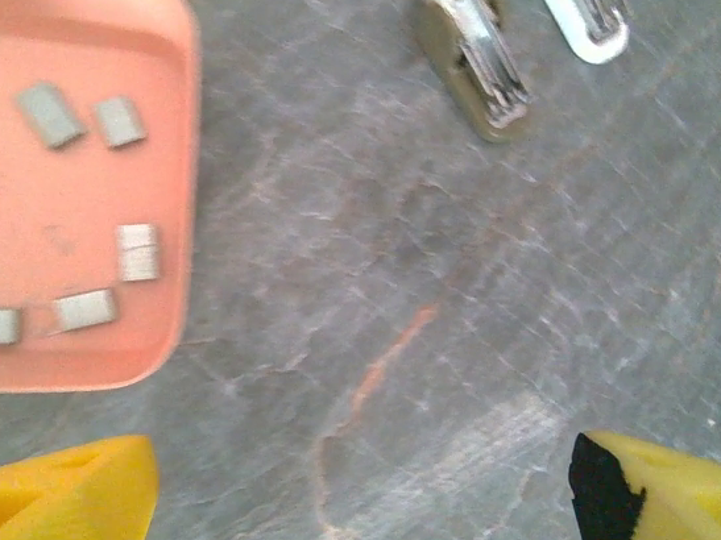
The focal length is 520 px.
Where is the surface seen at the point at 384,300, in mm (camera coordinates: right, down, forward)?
(10, 13, 217)

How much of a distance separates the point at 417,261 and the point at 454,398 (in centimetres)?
6.0

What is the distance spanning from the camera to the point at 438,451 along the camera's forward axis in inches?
8.57

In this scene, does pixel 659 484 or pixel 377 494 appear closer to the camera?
pixel 659 484

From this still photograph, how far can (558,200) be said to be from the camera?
239 mm

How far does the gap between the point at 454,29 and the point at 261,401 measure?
0.166 meters

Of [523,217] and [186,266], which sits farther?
[523,217]

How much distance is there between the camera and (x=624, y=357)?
24.1 cm

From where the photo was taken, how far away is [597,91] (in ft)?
0.812

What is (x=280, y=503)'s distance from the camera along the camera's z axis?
0.661ft

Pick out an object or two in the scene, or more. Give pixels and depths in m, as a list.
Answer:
- stapler [472, 63]: 0.214 m
- tray [19, 32]: 0.187 m

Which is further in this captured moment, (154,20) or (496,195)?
(496,195)

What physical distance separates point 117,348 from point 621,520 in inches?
6.78

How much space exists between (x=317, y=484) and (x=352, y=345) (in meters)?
0.056

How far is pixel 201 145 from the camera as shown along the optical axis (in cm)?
20.4

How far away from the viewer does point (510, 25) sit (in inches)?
9.41

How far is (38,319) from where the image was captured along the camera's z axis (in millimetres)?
186

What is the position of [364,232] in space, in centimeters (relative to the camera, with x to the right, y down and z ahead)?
(0.2, -1.6, 21.7)
